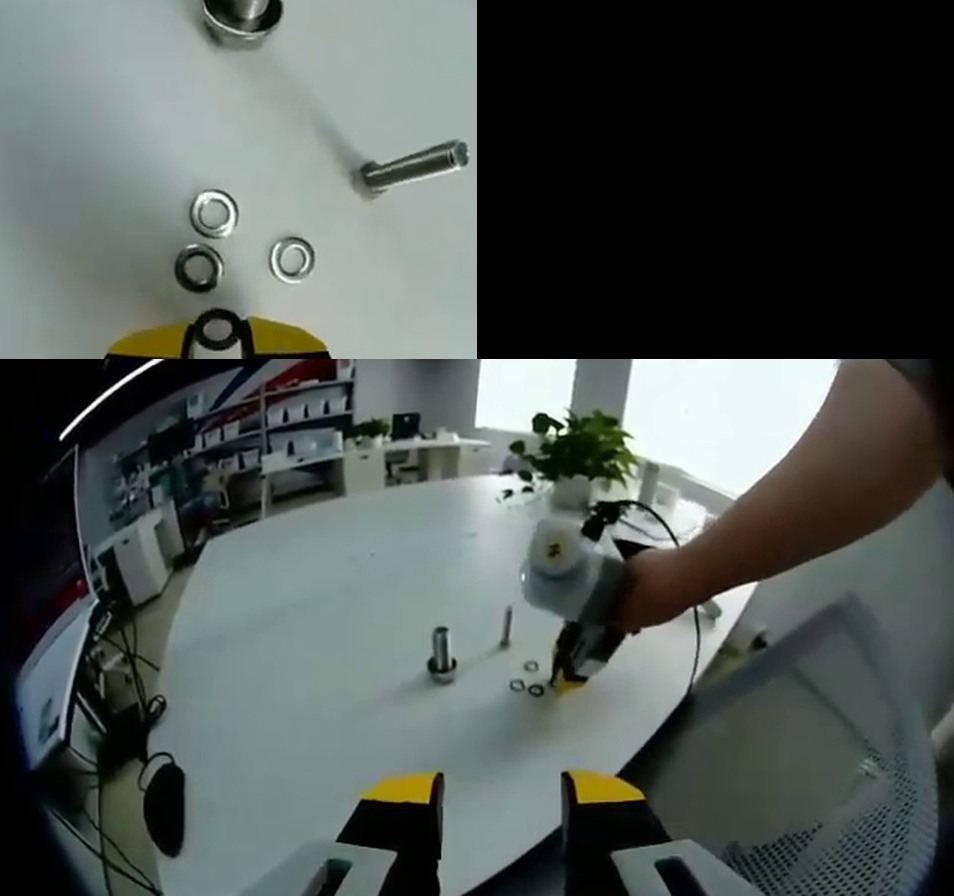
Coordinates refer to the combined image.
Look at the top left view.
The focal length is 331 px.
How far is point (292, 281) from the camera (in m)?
0.128
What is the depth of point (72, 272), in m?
0.125
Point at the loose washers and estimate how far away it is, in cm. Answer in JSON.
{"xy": [212, 214], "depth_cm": 13.2}
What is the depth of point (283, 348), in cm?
8.2
